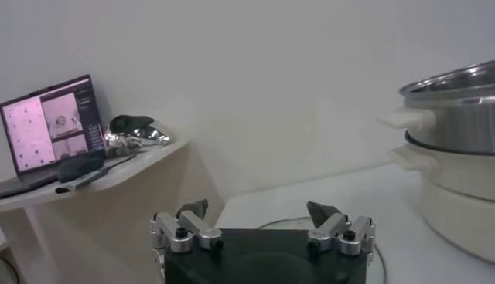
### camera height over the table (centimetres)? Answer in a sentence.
The camera is at 27.3 cm.

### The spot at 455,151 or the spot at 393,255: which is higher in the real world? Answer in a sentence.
The spot at 455,151 is higher.

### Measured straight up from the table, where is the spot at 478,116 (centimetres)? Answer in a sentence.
Its height is 18.7 cm.

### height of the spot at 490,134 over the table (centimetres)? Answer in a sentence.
Its height is 16.9 cm.

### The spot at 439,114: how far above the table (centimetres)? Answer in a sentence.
Its height is 19.1 cm.

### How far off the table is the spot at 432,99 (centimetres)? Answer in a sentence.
Its height is 20.9 cm.

